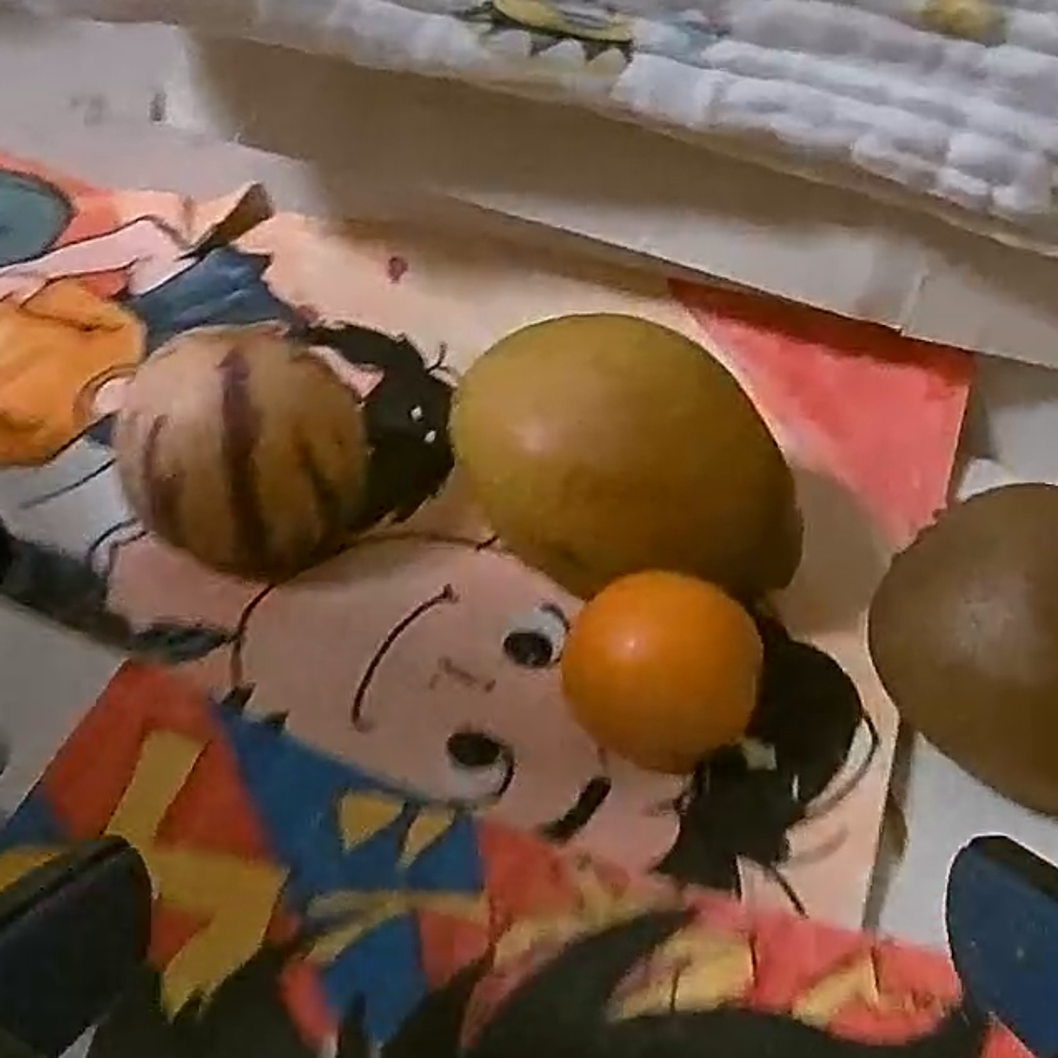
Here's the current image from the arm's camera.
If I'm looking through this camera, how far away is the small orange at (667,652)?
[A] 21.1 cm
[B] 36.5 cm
A
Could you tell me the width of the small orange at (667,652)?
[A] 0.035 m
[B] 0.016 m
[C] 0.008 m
A
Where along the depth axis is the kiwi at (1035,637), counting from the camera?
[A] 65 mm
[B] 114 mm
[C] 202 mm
C
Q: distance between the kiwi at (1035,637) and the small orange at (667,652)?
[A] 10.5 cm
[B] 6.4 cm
B
